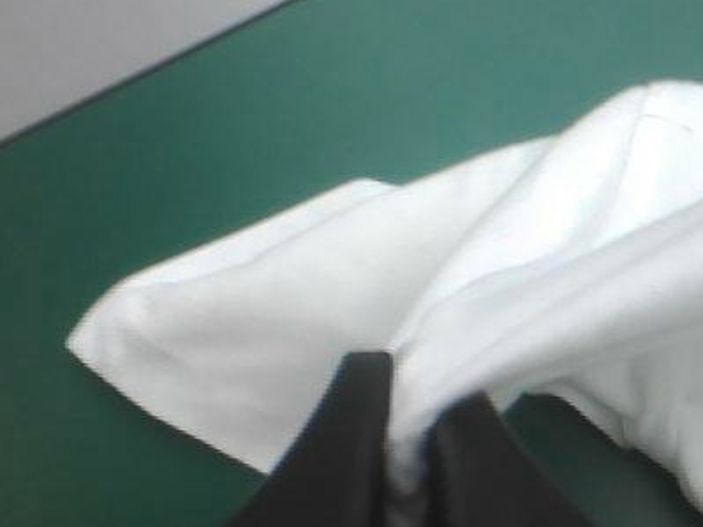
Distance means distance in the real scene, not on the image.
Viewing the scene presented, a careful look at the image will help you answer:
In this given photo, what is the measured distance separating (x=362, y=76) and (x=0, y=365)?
4.92 inches

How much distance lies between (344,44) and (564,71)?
0.066m

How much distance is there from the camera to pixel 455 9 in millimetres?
251

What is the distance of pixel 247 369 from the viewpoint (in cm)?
21.7

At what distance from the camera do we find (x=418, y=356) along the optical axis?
115 mm

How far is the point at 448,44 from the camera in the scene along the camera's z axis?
0.247 metres

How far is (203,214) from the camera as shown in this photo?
0.243m

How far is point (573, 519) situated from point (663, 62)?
7.07 inches

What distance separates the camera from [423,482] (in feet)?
0.341

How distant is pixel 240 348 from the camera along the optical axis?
0.217 meters

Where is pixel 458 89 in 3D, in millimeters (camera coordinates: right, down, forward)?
(30, -49, 240)

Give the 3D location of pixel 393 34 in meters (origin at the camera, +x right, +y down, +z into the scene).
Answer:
(0.012, -0.068, 0.253)

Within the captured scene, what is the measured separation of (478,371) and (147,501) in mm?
132

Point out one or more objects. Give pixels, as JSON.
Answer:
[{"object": "sleeve", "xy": [251, 309]}, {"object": "white T-shirt", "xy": [691, 281]}]

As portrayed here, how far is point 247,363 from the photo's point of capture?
0.217m
